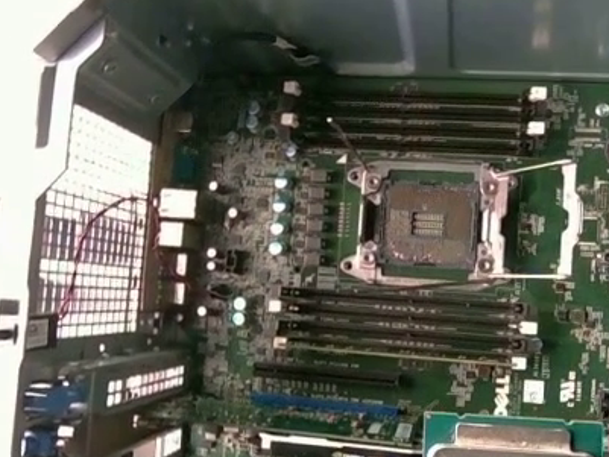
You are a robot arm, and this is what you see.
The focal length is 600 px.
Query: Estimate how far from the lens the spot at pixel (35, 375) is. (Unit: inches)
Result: Roughly 10.8 in.
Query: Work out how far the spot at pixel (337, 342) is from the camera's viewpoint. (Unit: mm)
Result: Roughly 362 mm.
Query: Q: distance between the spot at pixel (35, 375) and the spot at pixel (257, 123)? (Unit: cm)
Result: Roughly 19.6 cm.
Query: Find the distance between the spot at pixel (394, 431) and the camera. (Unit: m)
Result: Roughly 0.303 m.
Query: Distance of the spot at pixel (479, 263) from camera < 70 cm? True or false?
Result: True.
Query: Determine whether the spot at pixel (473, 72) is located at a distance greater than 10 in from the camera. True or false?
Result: True.
